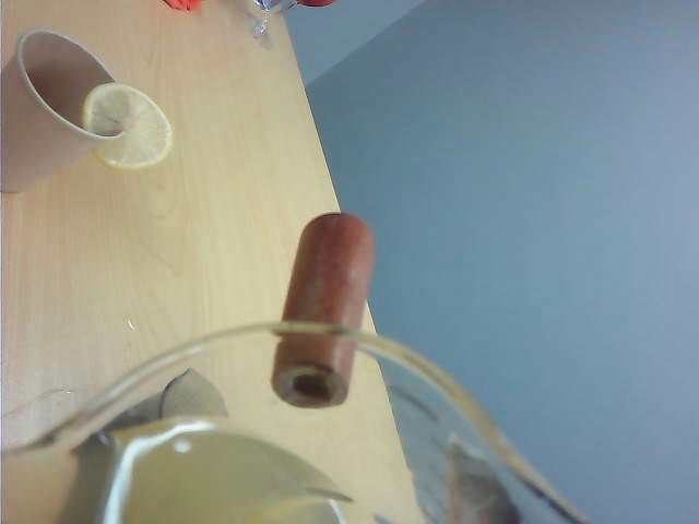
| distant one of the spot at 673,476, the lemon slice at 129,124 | The spot at 673,476. |
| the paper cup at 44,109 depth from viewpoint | 28.0 cm. |
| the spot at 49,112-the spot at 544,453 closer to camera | The spot at 49,112. |
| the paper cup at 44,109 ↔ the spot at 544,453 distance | 154.3 cm. |
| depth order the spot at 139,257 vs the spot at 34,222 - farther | The spot at 139,257. |
